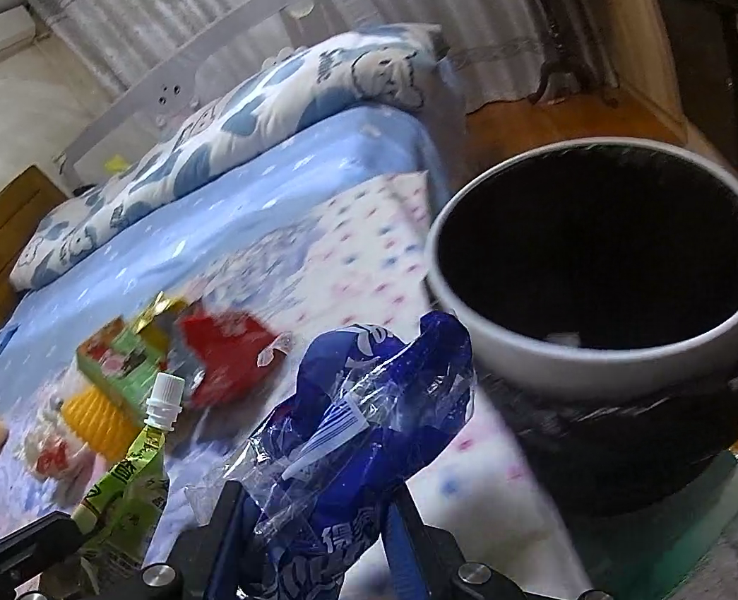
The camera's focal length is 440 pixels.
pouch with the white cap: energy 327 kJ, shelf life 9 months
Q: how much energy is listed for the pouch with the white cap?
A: the pouch's energy is listed as 327 kJ.
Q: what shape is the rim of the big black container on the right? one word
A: round
Q: Estimate depth: the spot at pixel (x=200, y=293). Roughly is fine.
A: 0.44 meters
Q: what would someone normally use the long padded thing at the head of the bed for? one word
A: sleeping
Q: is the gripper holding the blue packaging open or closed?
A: partly open, around the packaging
